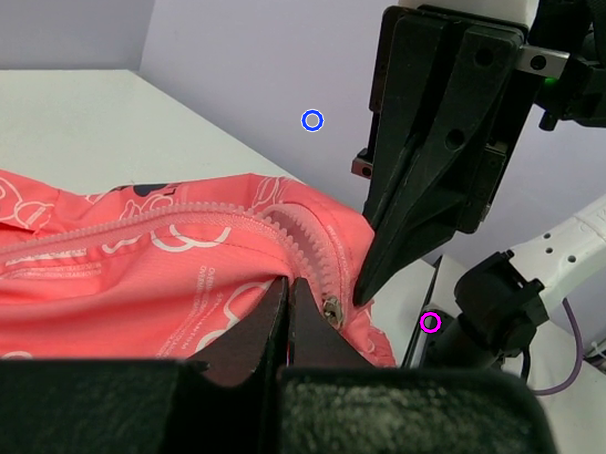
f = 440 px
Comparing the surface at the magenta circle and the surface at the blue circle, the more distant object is the surface at the blue circle.
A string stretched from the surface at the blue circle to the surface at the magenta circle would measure 40.6 cm.
